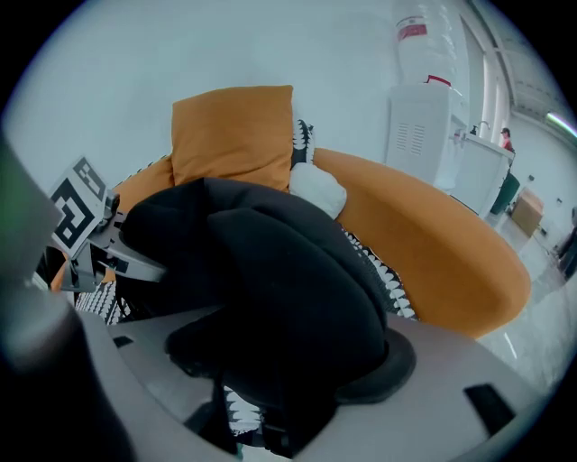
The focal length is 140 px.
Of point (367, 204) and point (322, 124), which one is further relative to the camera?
point (322, 124)

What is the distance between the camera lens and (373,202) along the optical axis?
0.227 metres

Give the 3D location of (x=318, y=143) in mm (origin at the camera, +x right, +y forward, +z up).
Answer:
(123, 479, 370)

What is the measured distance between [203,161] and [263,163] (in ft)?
0.472

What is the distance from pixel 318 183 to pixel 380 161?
0.539 meters

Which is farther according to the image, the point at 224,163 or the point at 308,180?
the point at 308,180

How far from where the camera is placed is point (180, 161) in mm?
270

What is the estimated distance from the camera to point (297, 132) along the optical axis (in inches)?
15.14

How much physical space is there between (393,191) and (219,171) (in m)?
0.351

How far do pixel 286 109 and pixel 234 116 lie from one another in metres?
0.142

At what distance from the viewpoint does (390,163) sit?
53.4cm

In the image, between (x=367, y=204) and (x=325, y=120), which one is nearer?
(x=367, y=204)

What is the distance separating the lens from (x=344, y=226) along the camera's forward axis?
332mm

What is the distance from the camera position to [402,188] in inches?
7.13

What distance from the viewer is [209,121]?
9.63 inches

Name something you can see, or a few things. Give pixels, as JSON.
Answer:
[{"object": "pack", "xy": [289, 297]}]

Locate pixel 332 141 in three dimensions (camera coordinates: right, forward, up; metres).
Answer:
(0.182, 0.482, 0.387)

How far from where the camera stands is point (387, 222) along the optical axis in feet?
0.674
